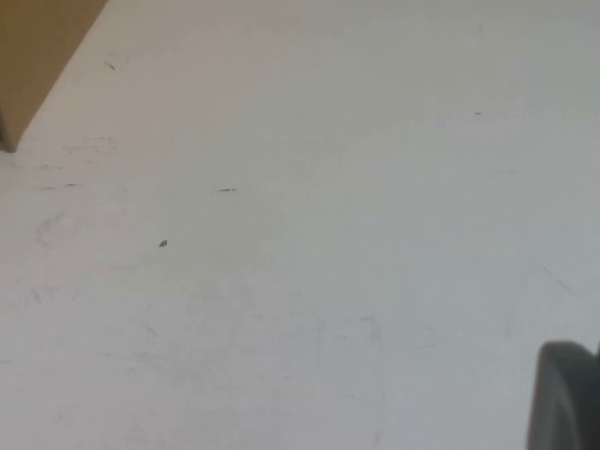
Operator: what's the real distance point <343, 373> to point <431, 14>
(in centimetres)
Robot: approximately 32.7 cm
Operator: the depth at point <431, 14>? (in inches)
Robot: approximately 21.1 in
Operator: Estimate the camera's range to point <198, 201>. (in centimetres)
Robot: approximately 37.9 cm
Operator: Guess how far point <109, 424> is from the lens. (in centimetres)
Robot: approximately 27.3 cm
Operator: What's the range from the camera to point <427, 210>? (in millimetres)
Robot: approximately 365 mm
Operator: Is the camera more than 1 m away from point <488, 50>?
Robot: no
